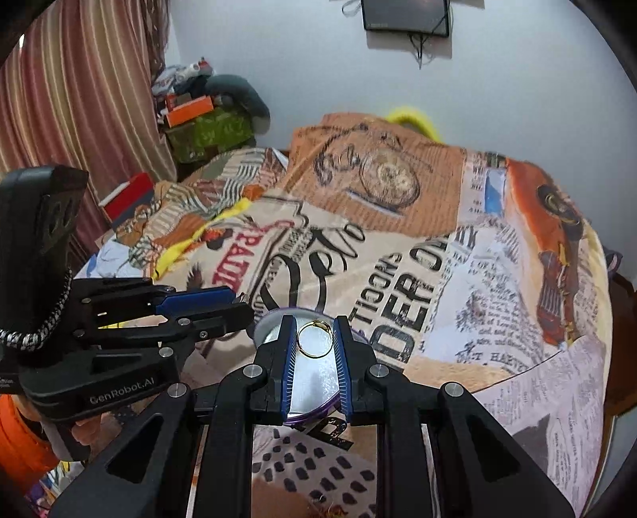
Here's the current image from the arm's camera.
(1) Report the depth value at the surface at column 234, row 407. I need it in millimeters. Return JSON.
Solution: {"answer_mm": 61}
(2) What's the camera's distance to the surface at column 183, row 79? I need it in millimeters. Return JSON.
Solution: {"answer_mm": 1039}
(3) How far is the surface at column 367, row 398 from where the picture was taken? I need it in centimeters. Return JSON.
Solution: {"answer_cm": 6.9}
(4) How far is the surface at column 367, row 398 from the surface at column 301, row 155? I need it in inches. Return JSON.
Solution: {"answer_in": 20.1}
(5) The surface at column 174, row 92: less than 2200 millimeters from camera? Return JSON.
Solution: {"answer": true}
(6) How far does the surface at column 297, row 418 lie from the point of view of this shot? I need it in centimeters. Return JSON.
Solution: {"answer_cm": 15.3}
